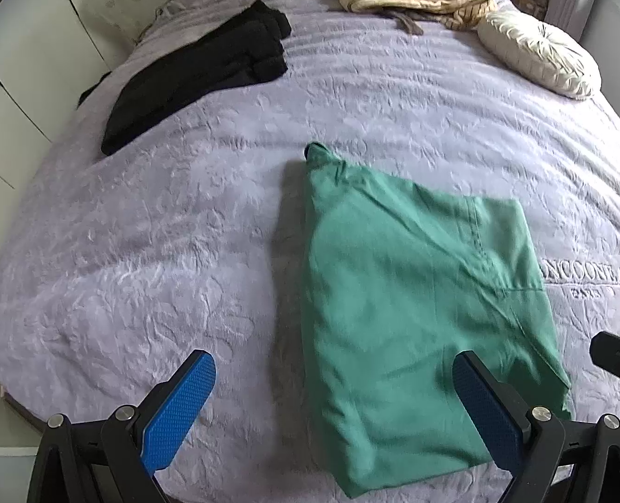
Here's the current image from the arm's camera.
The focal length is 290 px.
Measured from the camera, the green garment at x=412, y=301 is 23 cm away.
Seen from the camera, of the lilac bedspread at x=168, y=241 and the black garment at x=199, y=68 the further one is the black garment.
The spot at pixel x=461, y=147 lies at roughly 35 cm from the camera.
